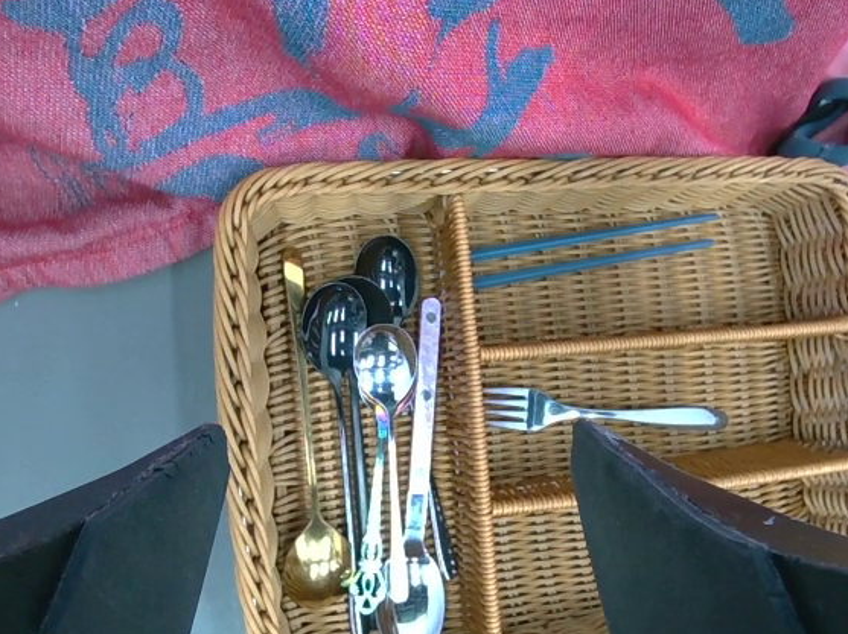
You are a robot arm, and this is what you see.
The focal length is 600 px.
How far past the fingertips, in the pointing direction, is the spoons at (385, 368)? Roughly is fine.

The spoons at (385, 368) lies ahead of the gripper tips, along the gripper axis, by 127 millimeters.

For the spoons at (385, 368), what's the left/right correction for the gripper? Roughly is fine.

To line the gripper up with the spoons at (385, 368), it needs to move 6 millimeters to the left.

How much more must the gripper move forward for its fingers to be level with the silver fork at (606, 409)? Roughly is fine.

In the pointing direction, the distance still to close between the jaws and the silver fork at (606, 409) is 146 millimeters.

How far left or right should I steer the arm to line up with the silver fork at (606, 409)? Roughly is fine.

The arm's lateral step to align the jaws with the silver fork at (606, 409) is 137 millimeters to the right.

